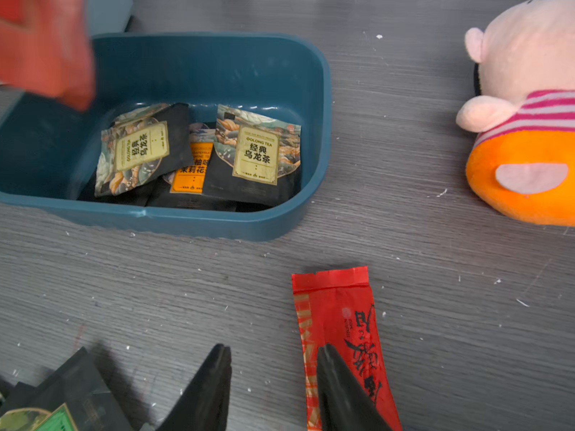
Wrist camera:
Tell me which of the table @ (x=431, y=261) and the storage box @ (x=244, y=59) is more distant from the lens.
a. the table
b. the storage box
b. the storage box
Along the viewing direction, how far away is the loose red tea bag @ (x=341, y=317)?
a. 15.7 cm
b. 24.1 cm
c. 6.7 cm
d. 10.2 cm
a. 15.7 cm
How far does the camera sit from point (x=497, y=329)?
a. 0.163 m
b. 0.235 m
a. 0.163 m
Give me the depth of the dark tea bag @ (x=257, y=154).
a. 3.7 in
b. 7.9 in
b. 7.9 in
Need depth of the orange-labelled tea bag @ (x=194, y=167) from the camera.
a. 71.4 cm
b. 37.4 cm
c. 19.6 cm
c. 19.6 cm
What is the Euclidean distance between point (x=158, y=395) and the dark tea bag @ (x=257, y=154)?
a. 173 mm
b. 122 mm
a. 173 mm
